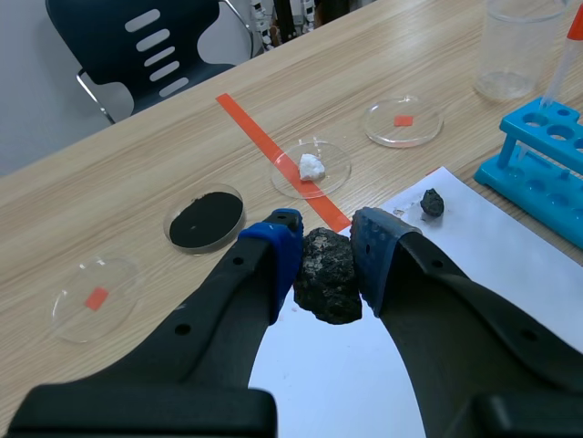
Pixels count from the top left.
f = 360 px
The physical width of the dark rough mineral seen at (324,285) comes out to 2.2 cm.
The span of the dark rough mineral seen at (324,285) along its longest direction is 3.8 cm.
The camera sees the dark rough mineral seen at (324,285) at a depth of 13.8 cm.
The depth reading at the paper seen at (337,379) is 26.2 cm.
